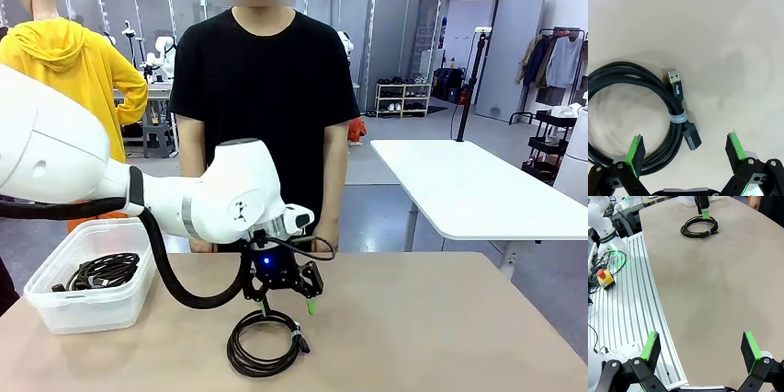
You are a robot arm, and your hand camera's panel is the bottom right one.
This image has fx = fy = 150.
Q1. Taking 40in as the threshold, is the coil at pixel x=699, y=227 beyond it from the camera? Return a boolean.
A1. false

Q2. Based on this photo, what's the distance between the coil at pixel x=699, y=227 and the surface at x=755, y=313 (inches)? Round it. Leave out the unit.
A2. 18

Q3. What is the Euclidean distance between the surface at x=701, y=331 and the surface at x=712, y=383 (inches)? Round it. Leave out the unit.
A3. 5

